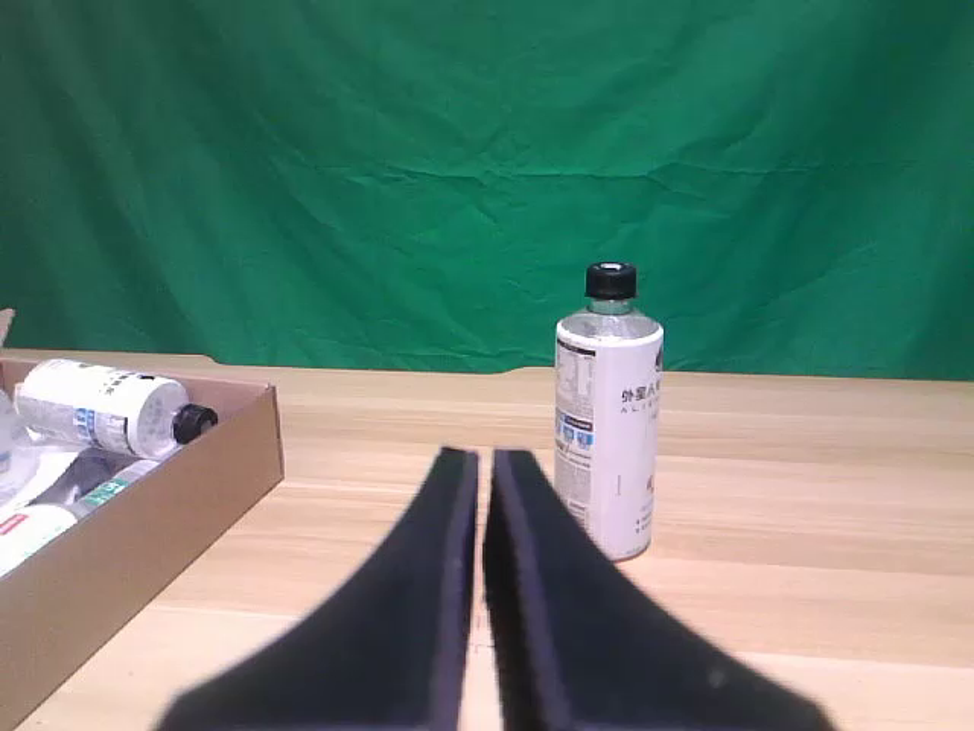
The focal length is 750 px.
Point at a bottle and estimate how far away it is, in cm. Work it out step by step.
Pixel: (606, 416)
Endpoints: (554, 411), (657, 412)
Span in the image = sqrt((657 - 554)**2 + (412 - 411)**2) = 103 px
Real span ~ 6.3 cm
Distance = focal length * real span / span in the image = 750 * 6.3 / 103 = 45.9 cm
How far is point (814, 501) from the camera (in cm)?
55.1
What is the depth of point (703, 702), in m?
0.057
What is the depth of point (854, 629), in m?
0.424
